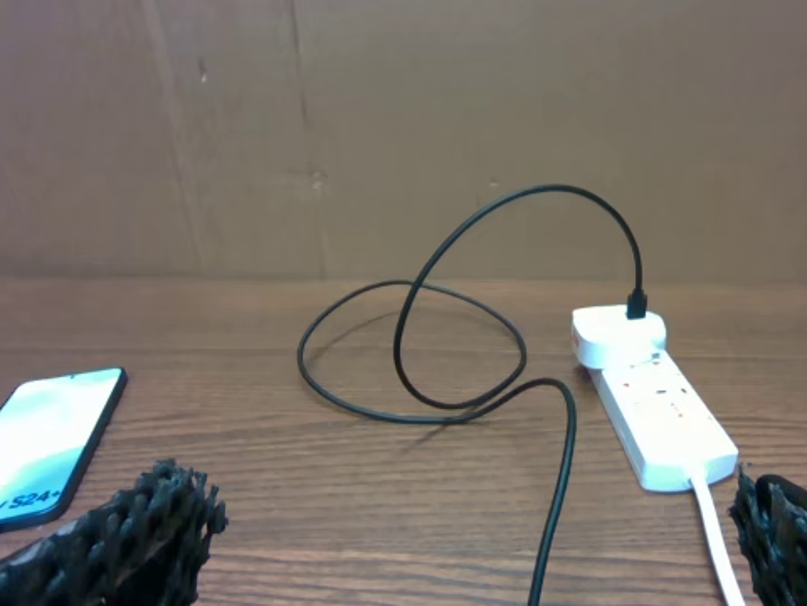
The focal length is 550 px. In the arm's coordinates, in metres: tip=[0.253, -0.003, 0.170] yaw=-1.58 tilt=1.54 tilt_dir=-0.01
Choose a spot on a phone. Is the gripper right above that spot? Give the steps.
Phone: pixel (21, 470)
Going straight down, the gripper lands: below the image
Offset right in the image ≈ -0.291 m
Offset up in the image ≈ 0.185 m
Image right, in the arm's axes = (cos(yaw), sin(yaw)) = (cos(-1.58), sin(-1.58)) = (-0.009, -1.000)
Image up, in the arm's axes = (-sin(yaw), cos(yaw)) = (1.000, -0.009)
Move = offset right · image right + offset up · image up = -0.291 · (-0.009, -1.000) + 0.185 · (1.000, -0.009) = (0.188, 0.289) m
New position = tip + move = (0.253, -0.003) + (0.188, 0.289) = (0.441, 0.286) m
Distance to move = √(0.188² + 0.289²) = 0.345 m
Lined up (within 0.02 m)? 0.345 ≥ 0.02, so no
